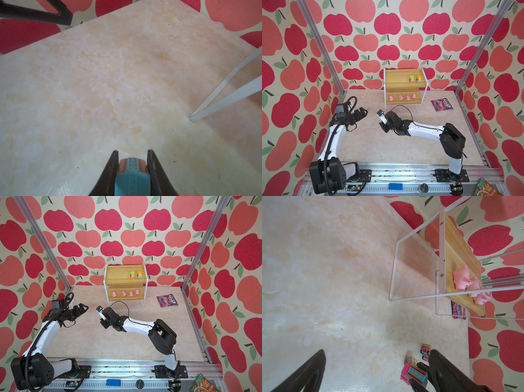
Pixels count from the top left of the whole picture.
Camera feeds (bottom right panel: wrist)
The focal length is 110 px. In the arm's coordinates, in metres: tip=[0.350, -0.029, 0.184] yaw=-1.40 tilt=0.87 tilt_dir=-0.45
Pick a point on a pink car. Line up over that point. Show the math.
Pink car: pixel (425, 351)
Going straight down, the gripper lands at: (329, 332)
Gap right in the image ≈ 0.324 m
Gap up in the image ≈ -0.085 m
Image right, in the arm's axes = (cos(yaw), sin(yaw)) = (cos(-1.40), sin(-1.40)) = (0.170, -0.985)
Image up, in the arm's axes = (-sin(yaw), cos(yaw)) = (0.985, 0.170)
Move = gap right × image right + gap up × image up = 0.324 × (0.170, -0.985) + (-0.085) × (0.985, 0.170) = (-0.029, -0.334) m
Target = tip + move = (0.350, -0.029) + (-0.029, -0.334) = (0.321, -0.363) m
Distance to move = √((-0.029)² + (-0.334)²) = 0.335 m
Lined up before the move (within 0.02 m)? 0.335 ≥ 0.02, so no
